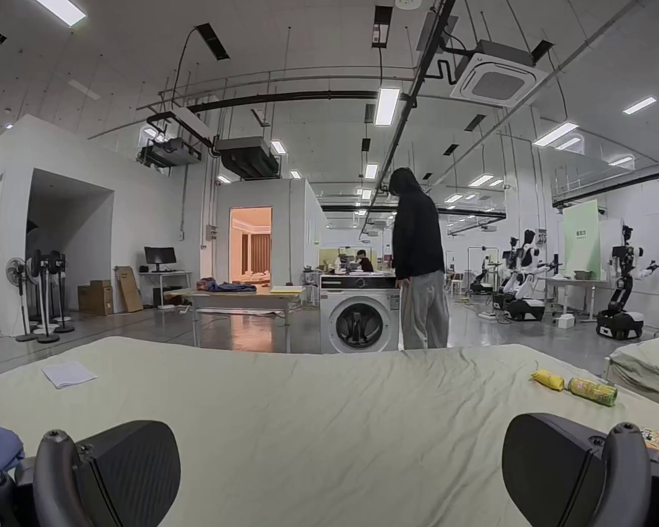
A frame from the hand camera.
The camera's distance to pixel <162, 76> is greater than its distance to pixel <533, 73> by 2.71m.
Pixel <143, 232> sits 5.36m from the camera.
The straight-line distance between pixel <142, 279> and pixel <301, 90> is 5.67m.
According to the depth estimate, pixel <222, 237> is 7.09m from the camera.
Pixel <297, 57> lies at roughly 5.13m from the camera.
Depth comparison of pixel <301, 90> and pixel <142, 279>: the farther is pixel <301, 90>.
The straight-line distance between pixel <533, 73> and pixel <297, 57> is 4.61m.
